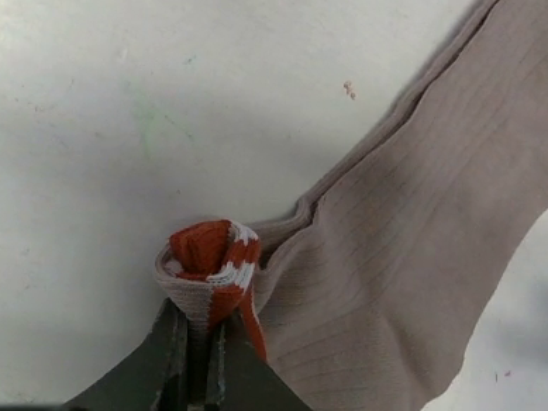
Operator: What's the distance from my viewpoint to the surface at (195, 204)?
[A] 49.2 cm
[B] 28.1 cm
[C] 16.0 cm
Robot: [C]
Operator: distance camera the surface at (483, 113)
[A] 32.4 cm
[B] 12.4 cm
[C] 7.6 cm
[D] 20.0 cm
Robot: [D]
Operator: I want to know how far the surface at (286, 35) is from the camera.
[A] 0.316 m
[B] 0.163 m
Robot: [B]
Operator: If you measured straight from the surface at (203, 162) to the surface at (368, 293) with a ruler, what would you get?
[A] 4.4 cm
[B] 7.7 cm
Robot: [B]
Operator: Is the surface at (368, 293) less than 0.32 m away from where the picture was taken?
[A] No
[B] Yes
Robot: [B]
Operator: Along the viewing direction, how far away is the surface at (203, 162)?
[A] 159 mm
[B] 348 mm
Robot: [A]
